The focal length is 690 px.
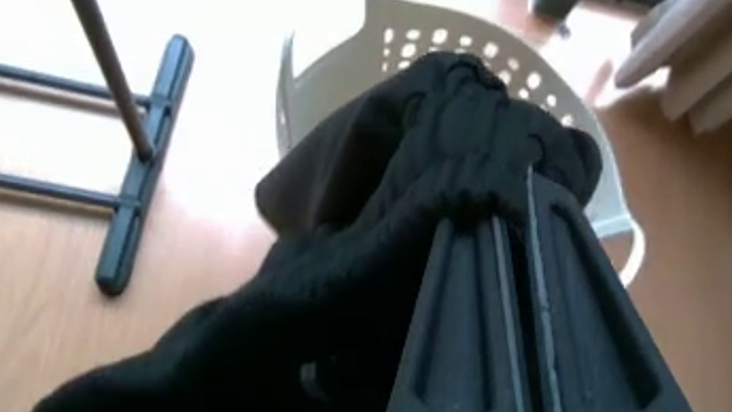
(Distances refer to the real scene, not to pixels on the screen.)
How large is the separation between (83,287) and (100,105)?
0.271 m

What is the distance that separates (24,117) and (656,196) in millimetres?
1001

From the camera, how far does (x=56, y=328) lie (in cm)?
98.0

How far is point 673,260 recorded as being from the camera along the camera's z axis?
1.121 meters

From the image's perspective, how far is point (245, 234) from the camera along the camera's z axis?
40.98 inches

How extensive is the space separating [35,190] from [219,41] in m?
0.342

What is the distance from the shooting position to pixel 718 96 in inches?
42.02

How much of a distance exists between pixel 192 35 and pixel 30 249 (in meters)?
0.390

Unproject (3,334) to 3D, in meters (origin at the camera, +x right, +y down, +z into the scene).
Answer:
(-0.474, 0.171, 0.971)

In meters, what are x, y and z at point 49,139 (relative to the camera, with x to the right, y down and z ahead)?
(-0.444, -0.095, 1.047)

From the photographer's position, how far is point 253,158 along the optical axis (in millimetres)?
1071

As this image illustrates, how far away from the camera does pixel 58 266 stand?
3.288ft

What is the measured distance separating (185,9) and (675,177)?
861 millimetres

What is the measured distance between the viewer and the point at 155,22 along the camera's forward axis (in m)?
1.107

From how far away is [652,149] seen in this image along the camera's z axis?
1162 millimetres

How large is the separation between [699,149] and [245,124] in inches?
30.83

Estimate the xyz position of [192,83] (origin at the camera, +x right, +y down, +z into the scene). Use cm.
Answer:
(-25.7, -18.5, 109.0)

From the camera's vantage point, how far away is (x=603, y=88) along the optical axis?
1177 millimetres
